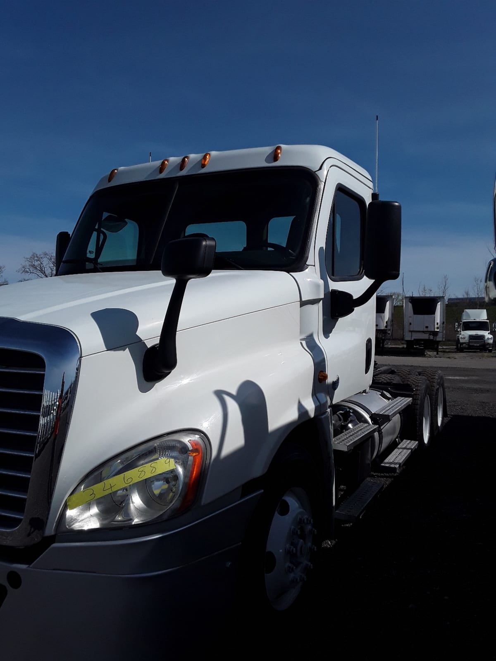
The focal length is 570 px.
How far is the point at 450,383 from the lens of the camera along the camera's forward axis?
48.7 ft

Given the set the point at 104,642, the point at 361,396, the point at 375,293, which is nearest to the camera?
the point at 104,642

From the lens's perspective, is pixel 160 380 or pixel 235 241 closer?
pixel 160 380

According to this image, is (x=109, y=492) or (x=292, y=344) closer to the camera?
(x=109, y=492)

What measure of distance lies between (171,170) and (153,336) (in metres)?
1.99

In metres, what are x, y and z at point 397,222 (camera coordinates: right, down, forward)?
(0.87, -0.63, 3.30)

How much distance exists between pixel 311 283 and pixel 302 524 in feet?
4.53

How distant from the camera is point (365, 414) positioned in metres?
4.57

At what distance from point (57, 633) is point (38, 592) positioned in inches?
5.9

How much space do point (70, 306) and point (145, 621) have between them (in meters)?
1.25

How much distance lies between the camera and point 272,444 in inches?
104

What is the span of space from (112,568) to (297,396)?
1.35 m

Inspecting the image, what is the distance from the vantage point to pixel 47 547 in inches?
77.5

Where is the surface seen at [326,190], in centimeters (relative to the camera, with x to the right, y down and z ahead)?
(51, -91, 371)

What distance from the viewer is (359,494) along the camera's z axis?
13.5ft

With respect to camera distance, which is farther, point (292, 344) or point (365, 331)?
point (365, 331)

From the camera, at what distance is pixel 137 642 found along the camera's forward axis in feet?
6.36

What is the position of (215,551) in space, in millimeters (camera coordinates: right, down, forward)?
(-128, 870, 2238)

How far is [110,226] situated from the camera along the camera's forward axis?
406cm

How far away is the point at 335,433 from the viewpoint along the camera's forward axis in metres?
4.19

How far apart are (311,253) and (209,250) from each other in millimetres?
1382

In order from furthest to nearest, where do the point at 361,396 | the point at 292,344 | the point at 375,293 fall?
the point at 361,396 → the point at 375,293 → the point at 292,344

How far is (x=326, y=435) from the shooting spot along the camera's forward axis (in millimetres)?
3283
